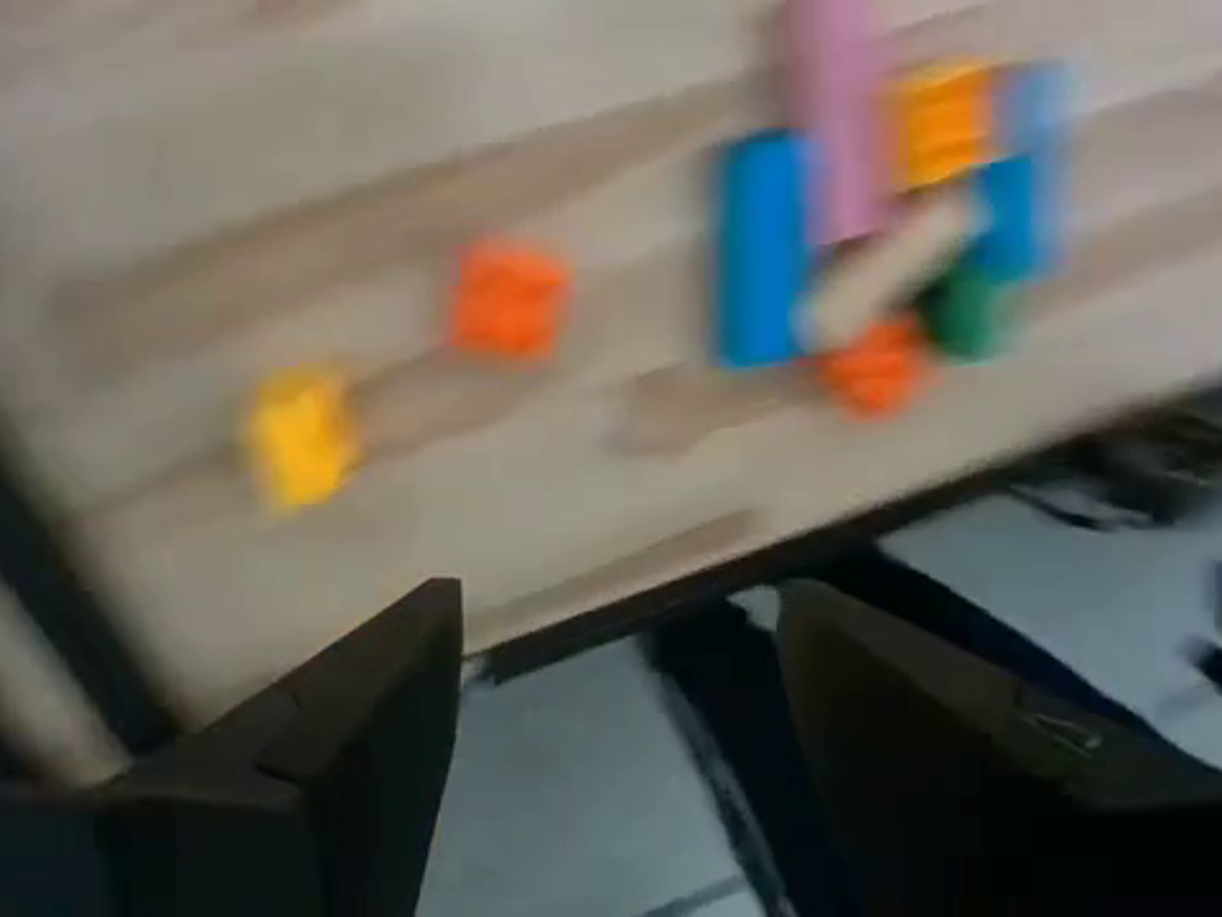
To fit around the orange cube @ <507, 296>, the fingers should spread 36 millimeters.
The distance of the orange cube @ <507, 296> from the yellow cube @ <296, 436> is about 77 millimeters.
